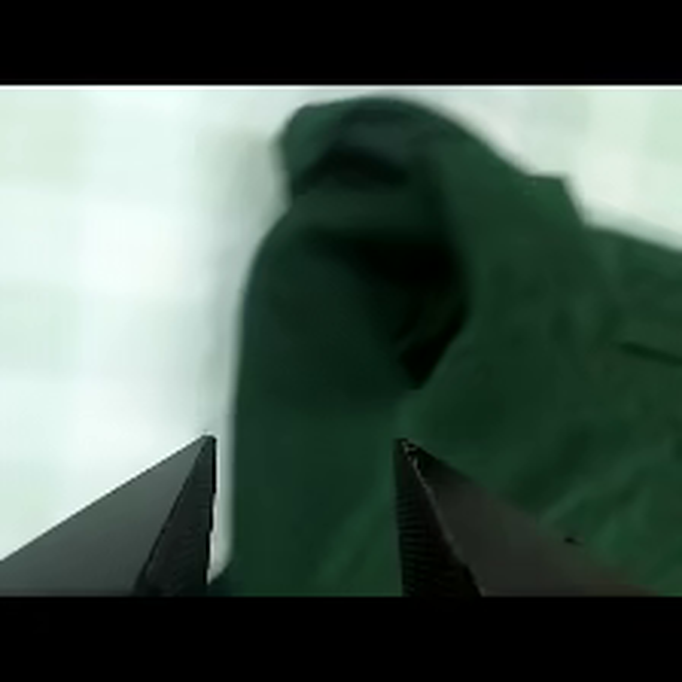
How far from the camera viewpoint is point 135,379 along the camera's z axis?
1.011 feet

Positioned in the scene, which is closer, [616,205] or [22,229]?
[22,229]

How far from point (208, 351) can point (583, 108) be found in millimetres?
217

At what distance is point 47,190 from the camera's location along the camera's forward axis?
27.4cm

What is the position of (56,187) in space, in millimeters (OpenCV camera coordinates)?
(-98, -62, 275)

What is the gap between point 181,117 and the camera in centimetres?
28.6

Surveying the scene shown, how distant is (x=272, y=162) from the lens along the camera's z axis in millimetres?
303

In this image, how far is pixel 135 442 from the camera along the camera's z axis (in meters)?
0.313

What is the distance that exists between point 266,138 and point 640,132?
202 millimetres

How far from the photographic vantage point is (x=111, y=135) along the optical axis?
278 millimetres

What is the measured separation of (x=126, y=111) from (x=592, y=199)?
233 mm

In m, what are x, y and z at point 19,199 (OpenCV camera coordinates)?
(-0.111, -0.057, 0.272)

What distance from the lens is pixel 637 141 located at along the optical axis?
1.231 feet

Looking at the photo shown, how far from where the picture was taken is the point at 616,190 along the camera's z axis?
0.377m

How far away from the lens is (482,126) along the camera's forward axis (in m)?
0.338

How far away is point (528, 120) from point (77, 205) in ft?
0.691

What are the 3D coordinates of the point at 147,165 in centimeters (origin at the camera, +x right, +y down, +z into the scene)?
(-6.6, -7.3, 28.6)

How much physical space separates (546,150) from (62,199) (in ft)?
0.741

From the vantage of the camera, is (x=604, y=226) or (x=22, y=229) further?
(x=604, y=226)

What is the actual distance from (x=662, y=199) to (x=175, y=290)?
0.867 feet
